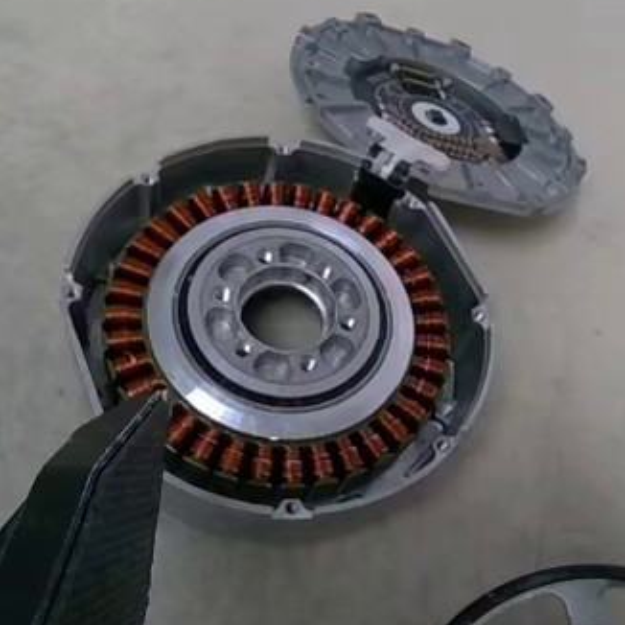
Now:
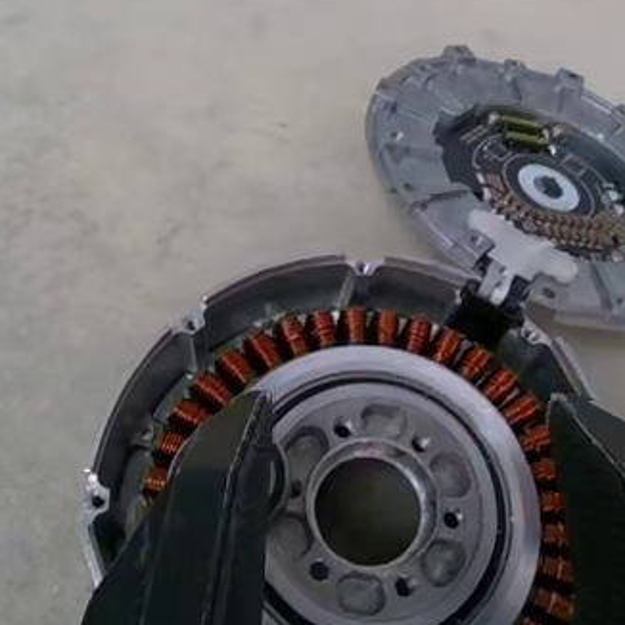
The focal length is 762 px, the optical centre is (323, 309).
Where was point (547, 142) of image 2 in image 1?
[437, 89]
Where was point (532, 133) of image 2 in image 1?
[425, 80]
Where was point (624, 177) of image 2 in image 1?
[497, 117]
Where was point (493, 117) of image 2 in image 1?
[395, 67]
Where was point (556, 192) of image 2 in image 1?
[442, 122]
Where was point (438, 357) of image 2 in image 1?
[341, 218]
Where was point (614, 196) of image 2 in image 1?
[489, 130]
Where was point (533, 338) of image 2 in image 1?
[413, 204]
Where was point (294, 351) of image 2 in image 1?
[227, 207]
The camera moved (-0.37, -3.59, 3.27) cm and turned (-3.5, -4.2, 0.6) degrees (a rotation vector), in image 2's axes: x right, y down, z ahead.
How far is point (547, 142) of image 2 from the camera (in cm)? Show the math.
Match in image 1: (437, 89)
Lens distortion: small
Without the rotation = (437, 89) rotated by (3.5, 4.2, -0.6) degrees = (495, 33)
Shift in y = 33 - 142 = -109 px
Pixels from centre = 33 - 309 = -276 px
Depth = (focal length * move down - pixels from centre * move ahead) / shift = (762 * (-3.59) - (-276) * 3.27) / (-109) = (-2735.58 - (-902.52)) / (-109) = -1833.06 / (-109) = 16.8 cm
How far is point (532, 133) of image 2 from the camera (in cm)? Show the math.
Match in image 1: (425, 80)
Lens distortion: small
Without the rotation = (425, 80) rotated by (3.5, 4.2, -0.6) degrees = (483, 24)
Shift in y = 24 - 133 = -109 px
Pixels from centre = 24 - 309 = -285 px
Depth = (focal length * move down - pixels from centre * move ahead) / shift = (762 * (-3.59) - (-285) * 3.27) / (-109) = (-2735.58 - (-931.95)) / (-109) = -1803.63 / (-109) = 16.5 cm
